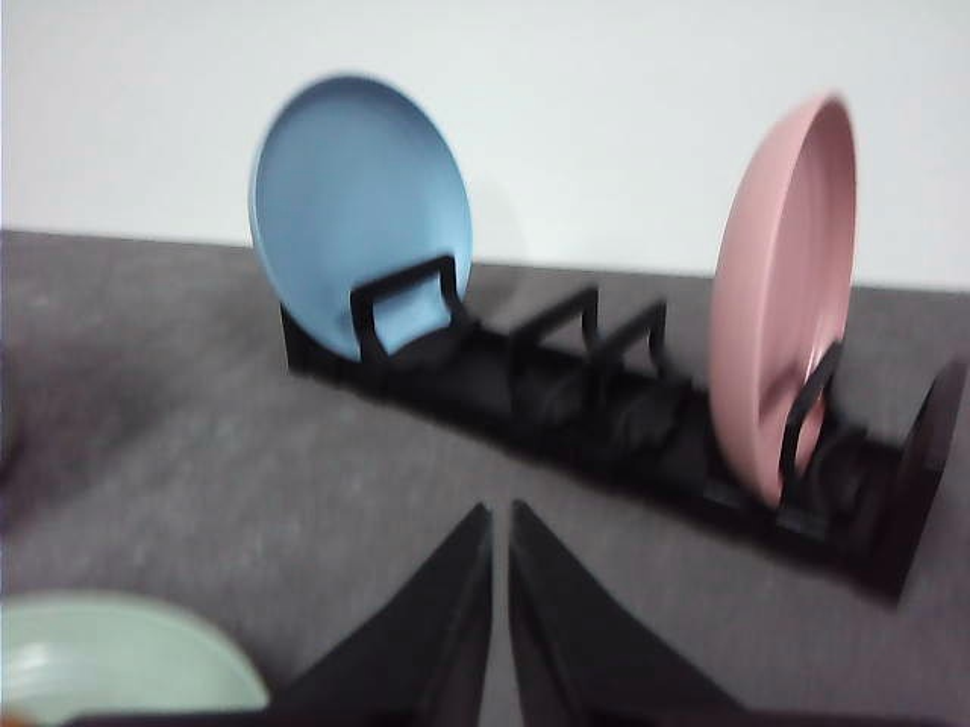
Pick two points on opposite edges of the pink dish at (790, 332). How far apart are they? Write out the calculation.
Actual size ~ 16.9 cm
Opposite edges: (753, 489), (808, 101)
Apparent size = sqrt((808 - 753)**2 + (489 - 101)**2) = 392 px
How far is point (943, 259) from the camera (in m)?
0.671
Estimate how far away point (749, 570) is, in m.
0.325
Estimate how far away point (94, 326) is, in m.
0.570
